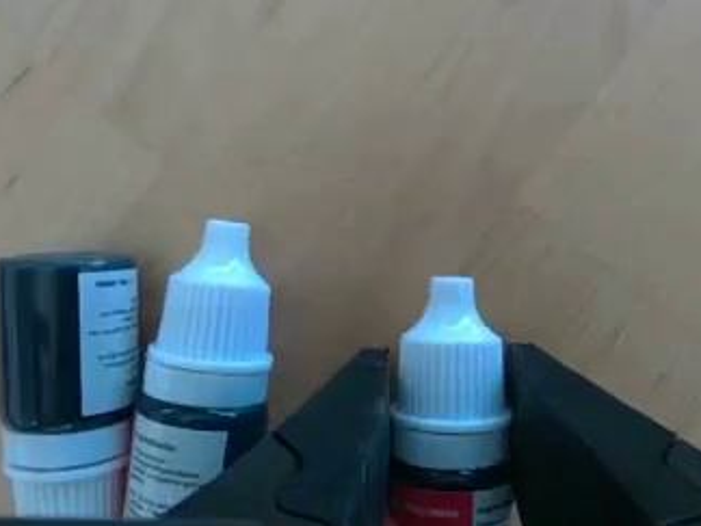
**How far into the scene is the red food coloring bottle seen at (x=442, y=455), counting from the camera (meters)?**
0.087

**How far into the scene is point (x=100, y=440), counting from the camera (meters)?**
0.092

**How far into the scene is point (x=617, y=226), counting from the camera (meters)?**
0.100

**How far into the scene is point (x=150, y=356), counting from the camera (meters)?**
0.088

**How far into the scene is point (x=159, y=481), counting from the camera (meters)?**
0.086

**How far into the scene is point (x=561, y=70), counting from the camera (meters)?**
0.099

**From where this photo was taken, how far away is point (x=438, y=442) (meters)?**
0.087

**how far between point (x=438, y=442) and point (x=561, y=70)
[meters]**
0.055

